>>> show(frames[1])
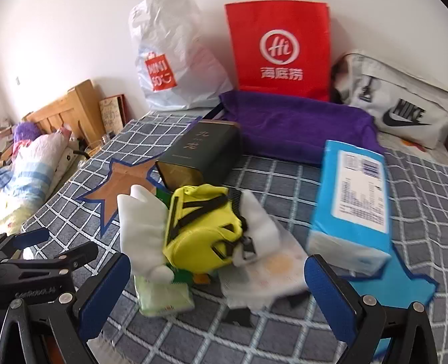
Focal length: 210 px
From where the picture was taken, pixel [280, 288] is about 16 centimetres away.
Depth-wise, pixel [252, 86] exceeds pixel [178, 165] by 23 centimetres.
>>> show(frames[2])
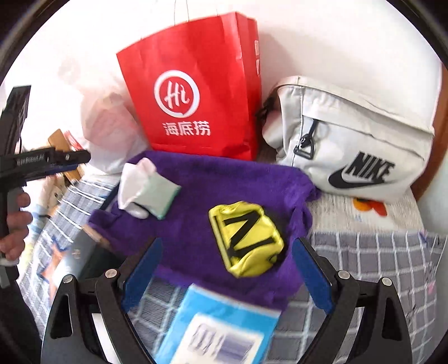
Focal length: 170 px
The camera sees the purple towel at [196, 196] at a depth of 29 centimetres.
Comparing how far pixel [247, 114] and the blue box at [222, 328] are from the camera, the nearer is the blue box at [222, 328].
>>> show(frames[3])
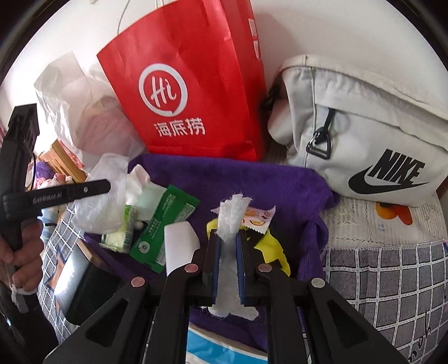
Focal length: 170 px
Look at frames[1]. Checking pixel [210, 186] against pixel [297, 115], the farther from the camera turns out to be pixel [297, 115].
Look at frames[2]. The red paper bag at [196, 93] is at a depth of 23 centimetres.
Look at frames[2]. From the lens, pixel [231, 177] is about 30 centimetres away.
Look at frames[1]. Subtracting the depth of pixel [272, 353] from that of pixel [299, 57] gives 24 centimetres.
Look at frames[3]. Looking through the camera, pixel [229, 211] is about 13 centimetres away.
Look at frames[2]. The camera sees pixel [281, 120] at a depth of 26 centimetres.
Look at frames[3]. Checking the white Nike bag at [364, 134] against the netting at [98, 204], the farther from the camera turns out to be the netting.
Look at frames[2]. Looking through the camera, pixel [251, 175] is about 29 centimetres away.
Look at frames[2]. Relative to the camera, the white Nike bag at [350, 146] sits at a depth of 20 centimetres.
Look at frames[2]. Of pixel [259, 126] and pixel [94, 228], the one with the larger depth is pixel [259, 126].
